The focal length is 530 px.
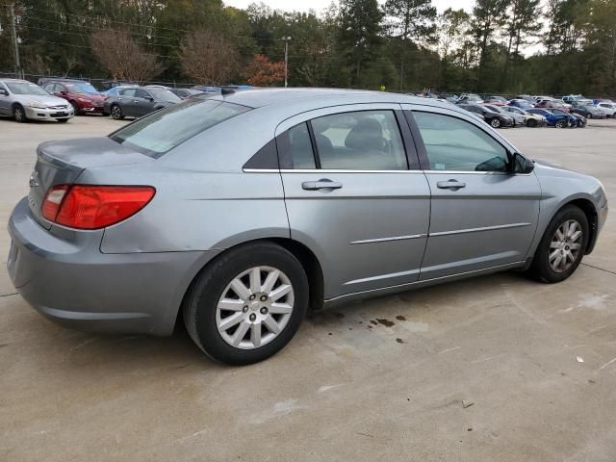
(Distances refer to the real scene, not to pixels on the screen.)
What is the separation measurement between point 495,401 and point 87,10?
3121 inches

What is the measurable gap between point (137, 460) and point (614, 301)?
3.86 m

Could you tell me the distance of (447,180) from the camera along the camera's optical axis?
3.67 m

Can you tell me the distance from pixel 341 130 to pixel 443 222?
0.96m

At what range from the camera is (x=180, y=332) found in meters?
3.52

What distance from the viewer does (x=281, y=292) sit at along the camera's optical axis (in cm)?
308

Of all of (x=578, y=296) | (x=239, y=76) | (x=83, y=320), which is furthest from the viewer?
(x=239, y=76)

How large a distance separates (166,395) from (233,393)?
1.16ft

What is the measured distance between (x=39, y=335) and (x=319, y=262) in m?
1.83

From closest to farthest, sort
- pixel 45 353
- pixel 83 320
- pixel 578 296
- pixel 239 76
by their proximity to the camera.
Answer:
pixel 83 320
pixel 45 353
pixel 578 296
pixel 239 76

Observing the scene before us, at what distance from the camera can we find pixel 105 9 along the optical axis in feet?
225

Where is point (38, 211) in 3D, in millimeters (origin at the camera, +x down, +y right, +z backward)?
(-108, -1472, -2902)

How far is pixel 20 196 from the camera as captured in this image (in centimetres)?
713

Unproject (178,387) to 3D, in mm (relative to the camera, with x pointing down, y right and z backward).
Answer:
(851, -704, -2885)

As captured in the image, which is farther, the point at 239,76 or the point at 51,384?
the point at 239,76

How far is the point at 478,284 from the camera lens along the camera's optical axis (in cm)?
459

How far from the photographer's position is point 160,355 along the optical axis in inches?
126

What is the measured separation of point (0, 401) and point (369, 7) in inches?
3150

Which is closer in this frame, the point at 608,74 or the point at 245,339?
the point at 245,339

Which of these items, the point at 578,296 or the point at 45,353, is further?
the point at 578,296

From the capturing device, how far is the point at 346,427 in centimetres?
261

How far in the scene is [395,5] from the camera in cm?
7925

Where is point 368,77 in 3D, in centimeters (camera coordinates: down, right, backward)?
(-2169, 850, -7494)
